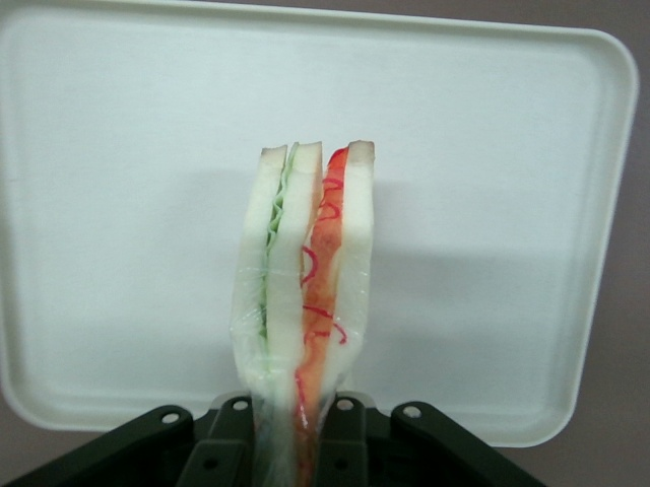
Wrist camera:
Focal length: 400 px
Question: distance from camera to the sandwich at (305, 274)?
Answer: Around 14.4 cm

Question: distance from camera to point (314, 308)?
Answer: Around 13.8 cm

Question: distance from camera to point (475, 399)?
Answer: Around 27.6 cm

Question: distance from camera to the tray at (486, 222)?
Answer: Around 25.2 cm

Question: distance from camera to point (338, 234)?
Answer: Around 15.0 cm

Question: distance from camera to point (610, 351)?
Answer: Around 27.0 cm

